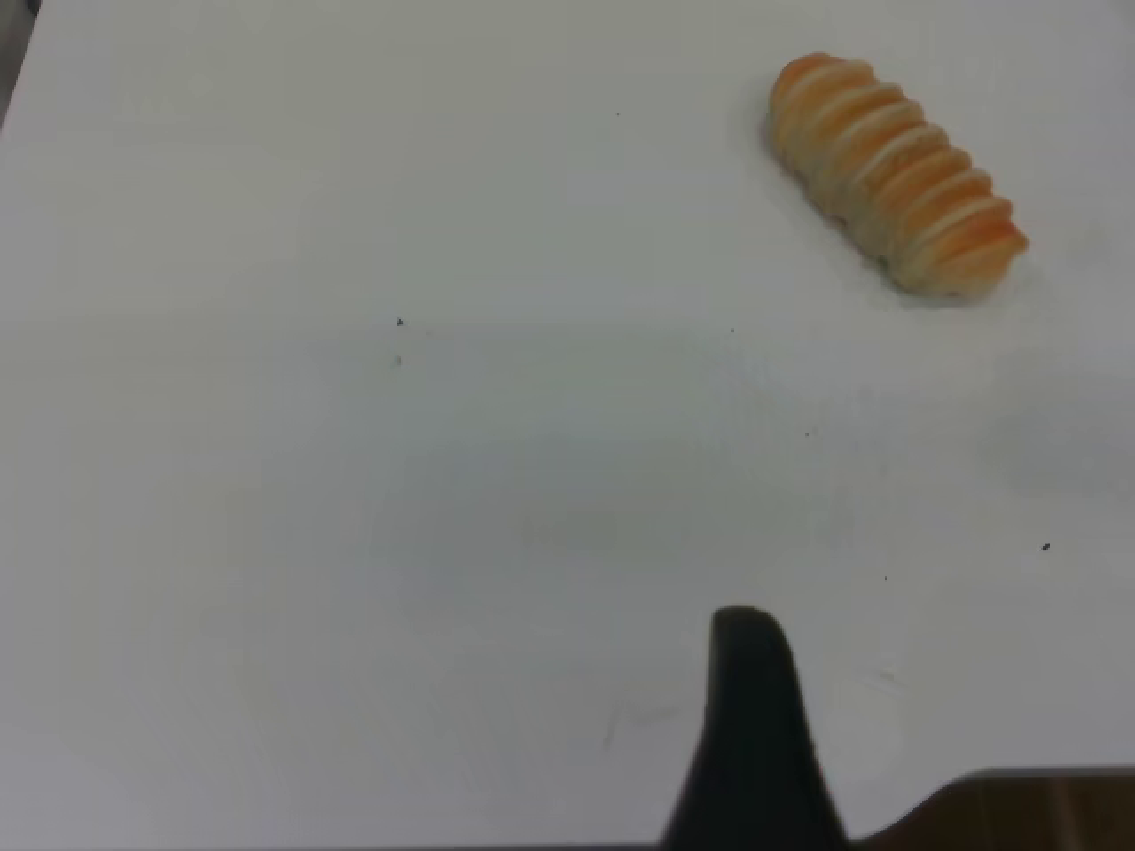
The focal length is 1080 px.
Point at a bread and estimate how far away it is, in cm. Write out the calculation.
Position in the image: (880, 169)
Edge pixels: (782, 70), (996, 283)
Size in pixels = sqrt((996 - 782)**2 + (283 - 70)**2) = 302 px
True size ~ 14.7 cm
Distance = focal length * true size / size in pixels = 1080 * 14.7 / 302 = 52.6 cm
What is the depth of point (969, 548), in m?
0.452
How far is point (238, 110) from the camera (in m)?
0.556
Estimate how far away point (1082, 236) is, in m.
0.529
